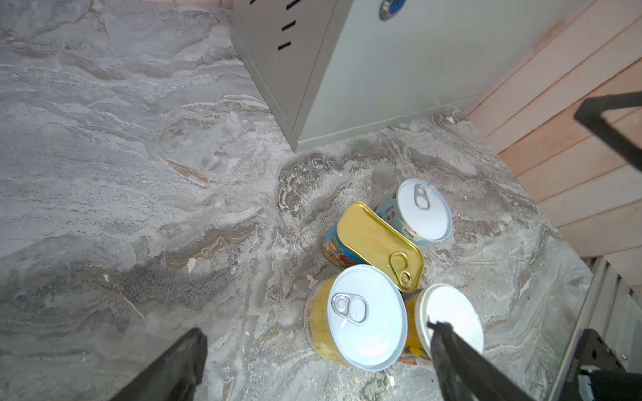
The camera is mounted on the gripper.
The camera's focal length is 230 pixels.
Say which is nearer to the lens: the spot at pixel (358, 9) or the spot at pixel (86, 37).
the spot at pixel (358, 9)
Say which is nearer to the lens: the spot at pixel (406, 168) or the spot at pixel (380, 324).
the spot at pixel (380, 324)
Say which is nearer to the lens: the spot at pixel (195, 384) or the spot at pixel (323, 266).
the spot at pixel (195, 384)
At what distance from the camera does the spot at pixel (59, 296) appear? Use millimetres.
170 millimetres
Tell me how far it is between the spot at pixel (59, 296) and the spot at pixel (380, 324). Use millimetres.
252 millimetres
